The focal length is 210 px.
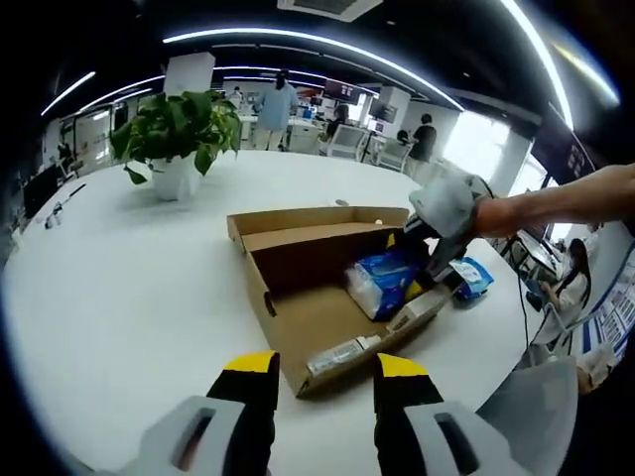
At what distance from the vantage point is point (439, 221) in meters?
0.23

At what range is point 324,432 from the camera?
165 mm

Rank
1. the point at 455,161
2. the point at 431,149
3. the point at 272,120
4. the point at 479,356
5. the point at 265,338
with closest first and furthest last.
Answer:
the point at 265,338 < the point at 479,356 < the point at 272,120 < the point at 431,149 < the point at 455,161

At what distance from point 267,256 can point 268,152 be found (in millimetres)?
865

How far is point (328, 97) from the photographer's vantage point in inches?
95.50

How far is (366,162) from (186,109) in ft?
12.06

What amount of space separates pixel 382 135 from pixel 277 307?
3.83 meters

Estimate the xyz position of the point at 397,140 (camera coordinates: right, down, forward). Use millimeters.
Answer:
(1059, -1780, 2659)

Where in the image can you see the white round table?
(119, 297)

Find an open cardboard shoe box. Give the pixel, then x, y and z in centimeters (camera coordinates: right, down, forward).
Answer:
[298,297], at (-4.2, 5.6, 30.1)

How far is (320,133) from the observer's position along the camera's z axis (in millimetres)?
2657

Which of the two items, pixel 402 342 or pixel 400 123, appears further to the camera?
pixel 400 123

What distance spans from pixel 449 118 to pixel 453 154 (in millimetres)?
1021

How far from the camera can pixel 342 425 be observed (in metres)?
0.17

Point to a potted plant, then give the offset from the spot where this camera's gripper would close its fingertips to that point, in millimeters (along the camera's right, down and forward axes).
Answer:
(179, 129), offset (-289, -305, 151)

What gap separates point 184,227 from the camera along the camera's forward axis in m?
0.36

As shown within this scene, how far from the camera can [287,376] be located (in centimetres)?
19.7

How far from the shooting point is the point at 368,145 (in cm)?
342.1

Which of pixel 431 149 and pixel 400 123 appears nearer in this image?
pixel 431 149

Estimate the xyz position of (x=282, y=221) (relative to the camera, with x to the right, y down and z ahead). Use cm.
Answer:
(-8.6, -7.1, 39.4)
